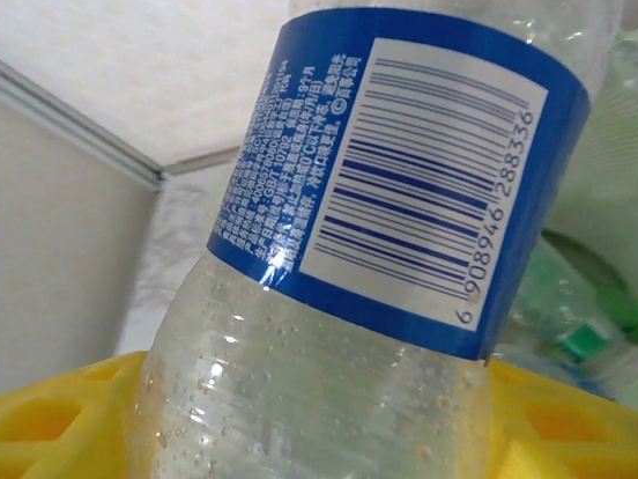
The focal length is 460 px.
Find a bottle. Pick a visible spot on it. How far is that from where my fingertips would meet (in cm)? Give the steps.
Where the fingertips would meet: pixel (303, 380), depth: about 9.3 cm
Bottle: pixel (327, 337), depth: about 6.2 cm
Ahead = object depth - fingertip depth = 6.2 - 9.3 = -3.1 cm
Right of the fingertips: about 0.3 cm
Down from the fingertips: about -1.8 cm
Distance = sqrt(ahead^2 + right^2 + down^2) = sqrt((-3.1)^2 + 0.3^2 + (-1.8)^2) = 3.6 cm
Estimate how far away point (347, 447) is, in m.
0.061
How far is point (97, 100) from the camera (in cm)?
73.8
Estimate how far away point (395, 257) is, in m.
0.063
